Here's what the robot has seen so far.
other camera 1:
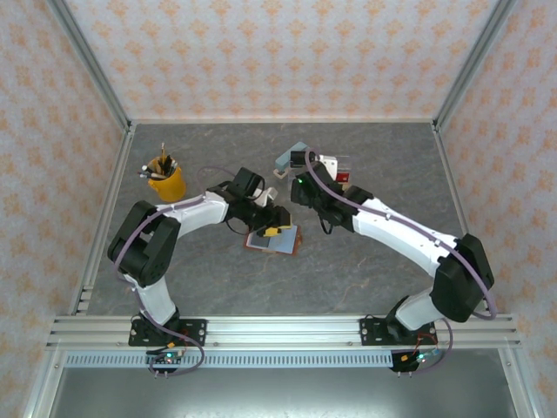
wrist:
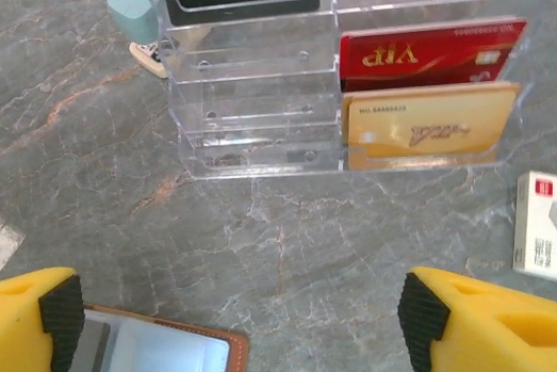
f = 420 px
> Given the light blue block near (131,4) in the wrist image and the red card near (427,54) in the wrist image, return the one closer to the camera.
The red card
